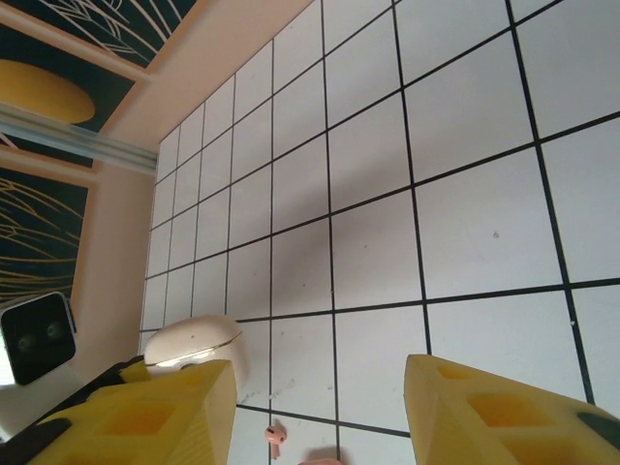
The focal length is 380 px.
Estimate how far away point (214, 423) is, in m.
0.077
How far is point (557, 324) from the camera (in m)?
0.236
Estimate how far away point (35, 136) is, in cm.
73.6
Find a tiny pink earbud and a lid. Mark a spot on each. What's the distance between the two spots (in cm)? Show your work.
Tiny pink earbud: at (276, 435), depth ≈ 39.3 cm
Lid: at (190, 336), depth ≈ 19.0 cm
Gap across the image ≈ 15.8 cm
Depth gap = 39.3 − 19.0 = 20.3 cm
Straight-line distance = √(gap across the image² + depth gap²) = √(15.8² + 20.3²) = 25.7 cm
